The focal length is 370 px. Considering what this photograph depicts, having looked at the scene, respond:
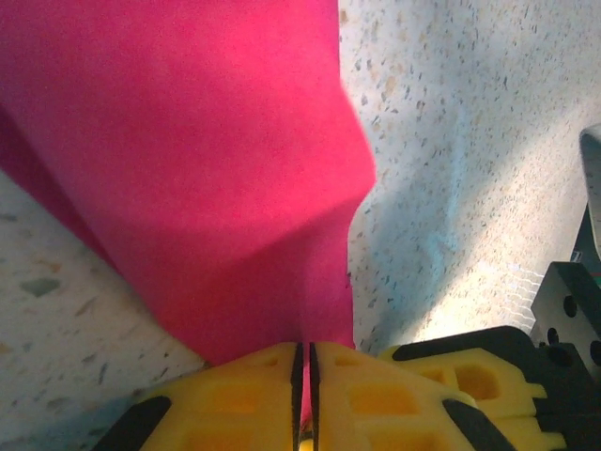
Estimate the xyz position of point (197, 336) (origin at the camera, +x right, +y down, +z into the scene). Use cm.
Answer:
(-2.0, 2.2, 7.1)

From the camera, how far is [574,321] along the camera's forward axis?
107 millimetres

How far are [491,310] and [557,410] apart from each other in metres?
0.17

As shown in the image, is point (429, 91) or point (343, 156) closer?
point (343, 156)

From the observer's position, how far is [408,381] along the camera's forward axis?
6.9 cm

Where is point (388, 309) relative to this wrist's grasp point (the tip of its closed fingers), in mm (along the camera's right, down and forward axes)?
(30, -4, 37)

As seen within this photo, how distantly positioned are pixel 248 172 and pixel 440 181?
89 mm

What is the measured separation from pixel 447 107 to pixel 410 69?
2.9 centimetres

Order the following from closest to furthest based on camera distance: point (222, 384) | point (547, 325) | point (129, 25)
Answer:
point (129, 25)
point (222, 384)
point (547, 325)

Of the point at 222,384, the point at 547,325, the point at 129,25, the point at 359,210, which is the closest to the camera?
the point at 129,25

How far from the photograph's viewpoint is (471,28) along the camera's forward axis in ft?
0.39

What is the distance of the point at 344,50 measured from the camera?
3.14 inches

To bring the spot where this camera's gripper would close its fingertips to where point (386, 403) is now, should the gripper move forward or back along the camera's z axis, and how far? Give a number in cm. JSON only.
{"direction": "back", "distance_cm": 2.4}

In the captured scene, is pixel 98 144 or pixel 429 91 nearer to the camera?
pixel 98 144

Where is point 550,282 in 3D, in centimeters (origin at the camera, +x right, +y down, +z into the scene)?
(8.3, 1.9, 11.9)

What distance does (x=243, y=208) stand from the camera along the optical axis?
7.0cm

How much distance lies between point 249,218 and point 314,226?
19 millimetres

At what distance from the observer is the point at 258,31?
0.203 feet

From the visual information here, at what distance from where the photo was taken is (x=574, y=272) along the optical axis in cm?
11.5

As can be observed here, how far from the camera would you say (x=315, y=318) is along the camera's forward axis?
9.6 centimetres

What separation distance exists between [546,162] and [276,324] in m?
0.24

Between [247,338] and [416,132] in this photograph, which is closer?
[247,338]

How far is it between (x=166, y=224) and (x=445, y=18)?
0.10 m

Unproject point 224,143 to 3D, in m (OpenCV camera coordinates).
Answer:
(-0.013, -0.014, 0.063)

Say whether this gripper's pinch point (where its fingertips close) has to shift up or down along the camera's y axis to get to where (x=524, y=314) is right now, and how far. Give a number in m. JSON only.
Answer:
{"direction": "down", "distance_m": 0.051}

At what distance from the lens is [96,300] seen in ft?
0.18

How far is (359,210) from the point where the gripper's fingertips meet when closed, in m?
0.04
